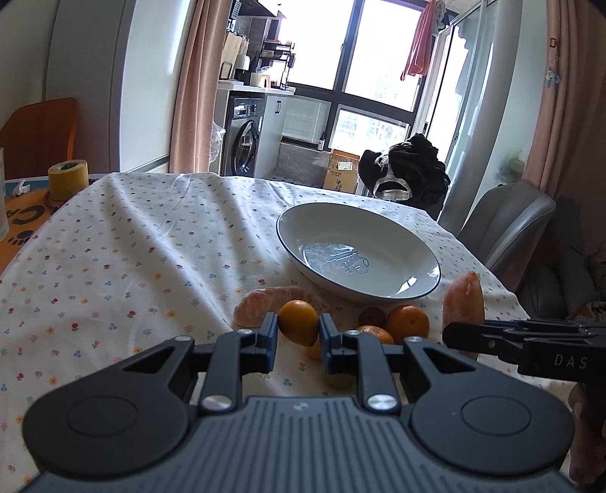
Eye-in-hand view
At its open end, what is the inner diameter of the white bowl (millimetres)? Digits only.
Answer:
195
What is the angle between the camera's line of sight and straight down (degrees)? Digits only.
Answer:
59
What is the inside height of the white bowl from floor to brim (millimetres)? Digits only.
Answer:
33
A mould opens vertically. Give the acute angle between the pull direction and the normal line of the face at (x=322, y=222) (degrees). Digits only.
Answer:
33
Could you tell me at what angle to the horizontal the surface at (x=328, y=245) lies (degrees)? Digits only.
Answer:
7
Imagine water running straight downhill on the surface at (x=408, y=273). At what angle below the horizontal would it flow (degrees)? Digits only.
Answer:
32
